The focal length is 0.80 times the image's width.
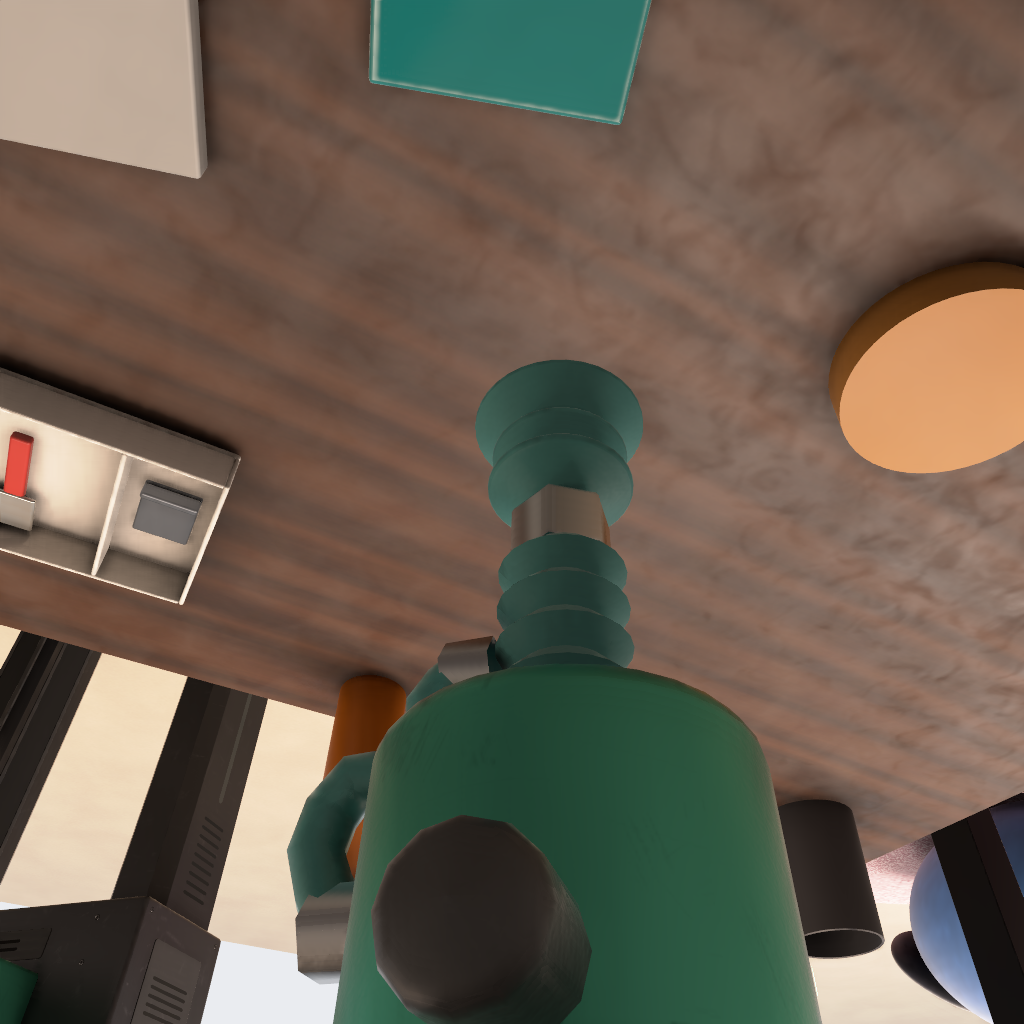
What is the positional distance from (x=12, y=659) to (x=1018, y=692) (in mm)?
1335

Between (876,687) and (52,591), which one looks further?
(876,687)

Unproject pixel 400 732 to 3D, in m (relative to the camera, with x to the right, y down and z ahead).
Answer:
(-0.010, 0.020, 0.076)

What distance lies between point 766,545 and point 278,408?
0.330 metres

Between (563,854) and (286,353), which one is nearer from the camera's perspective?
(563,854)

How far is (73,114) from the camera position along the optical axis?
0.358 meters

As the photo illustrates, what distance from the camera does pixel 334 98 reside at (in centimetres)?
36.4

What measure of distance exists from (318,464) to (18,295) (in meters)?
0.182

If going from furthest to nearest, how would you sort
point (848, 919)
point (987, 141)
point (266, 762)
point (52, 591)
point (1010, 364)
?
point (266, 762)
point (848, 919)
point (52, 591)
point (1010, 364)
point (987, 141)

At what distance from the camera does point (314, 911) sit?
0.079 m

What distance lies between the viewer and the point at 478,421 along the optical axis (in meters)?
0.122

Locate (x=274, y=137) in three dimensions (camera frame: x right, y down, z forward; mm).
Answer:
(-108, -170, 376)

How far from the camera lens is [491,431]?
0.398 ft

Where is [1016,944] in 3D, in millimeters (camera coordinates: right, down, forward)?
(606, 520, 999)

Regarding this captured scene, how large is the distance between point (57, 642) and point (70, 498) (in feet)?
2.968

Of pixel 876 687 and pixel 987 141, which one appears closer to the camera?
pixel 987 141

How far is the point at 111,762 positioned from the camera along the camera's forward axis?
2.462m

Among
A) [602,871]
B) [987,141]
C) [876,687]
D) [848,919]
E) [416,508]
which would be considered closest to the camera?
[602,871]

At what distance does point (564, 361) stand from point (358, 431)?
399 millimetres

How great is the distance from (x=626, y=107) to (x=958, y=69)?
0.455 feet

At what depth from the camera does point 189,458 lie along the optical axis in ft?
1.615

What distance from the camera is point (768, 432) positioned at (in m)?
0.494

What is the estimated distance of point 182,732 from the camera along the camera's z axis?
3.545ft
